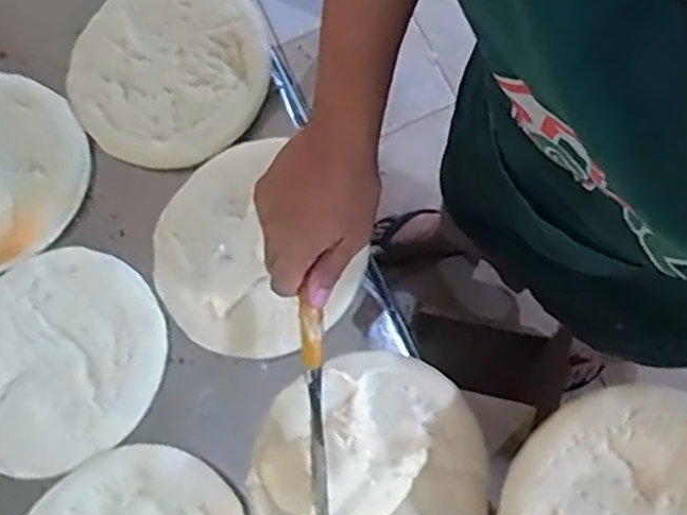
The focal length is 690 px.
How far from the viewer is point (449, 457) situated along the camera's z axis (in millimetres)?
563

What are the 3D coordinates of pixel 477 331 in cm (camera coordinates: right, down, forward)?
(24.0, 13.1, 119.6)

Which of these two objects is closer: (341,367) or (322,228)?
(322,228)

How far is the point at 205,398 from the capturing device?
0.634 metres

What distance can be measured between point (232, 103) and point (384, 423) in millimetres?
342

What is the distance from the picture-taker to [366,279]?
0.629 m

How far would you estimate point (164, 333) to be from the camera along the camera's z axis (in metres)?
0.659

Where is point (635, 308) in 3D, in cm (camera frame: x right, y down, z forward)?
(27.3, 4.8, 61.2)

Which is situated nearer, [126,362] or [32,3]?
[126,362]

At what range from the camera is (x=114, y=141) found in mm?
714

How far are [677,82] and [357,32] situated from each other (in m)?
0.275

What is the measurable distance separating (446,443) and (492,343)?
0.631 metres

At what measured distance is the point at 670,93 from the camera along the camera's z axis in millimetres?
224

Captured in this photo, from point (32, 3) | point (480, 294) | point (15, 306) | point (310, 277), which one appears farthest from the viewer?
point (480, 294)

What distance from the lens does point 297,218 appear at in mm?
496

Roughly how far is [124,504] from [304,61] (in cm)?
115.2

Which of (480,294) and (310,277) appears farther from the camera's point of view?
(480,294)

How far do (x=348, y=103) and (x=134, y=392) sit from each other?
1.117ft

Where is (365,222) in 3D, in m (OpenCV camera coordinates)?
(0.018, -0.025, 0.497)

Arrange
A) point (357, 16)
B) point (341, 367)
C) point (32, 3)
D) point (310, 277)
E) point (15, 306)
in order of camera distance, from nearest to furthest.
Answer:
point (357, 16)
point (310, 277)
point (341, 367)
point (15, 306)
point (32, 3)

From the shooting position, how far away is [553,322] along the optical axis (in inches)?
50.79

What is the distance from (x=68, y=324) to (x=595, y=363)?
0.964 metres

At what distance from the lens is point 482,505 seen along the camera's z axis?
1.810 ft
